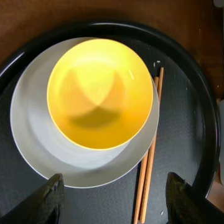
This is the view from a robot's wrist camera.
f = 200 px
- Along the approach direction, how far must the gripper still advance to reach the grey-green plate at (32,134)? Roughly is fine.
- Roughly 134 millimetres
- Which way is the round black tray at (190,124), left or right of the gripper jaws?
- Right
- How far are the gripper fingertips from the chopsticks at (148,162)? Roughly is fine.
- Roughly 223 millimetres
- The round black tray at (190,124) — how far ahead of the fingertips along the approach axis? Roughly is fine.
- Roughly 220 millimetres
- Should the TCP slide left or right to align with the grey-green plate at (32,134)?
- Left
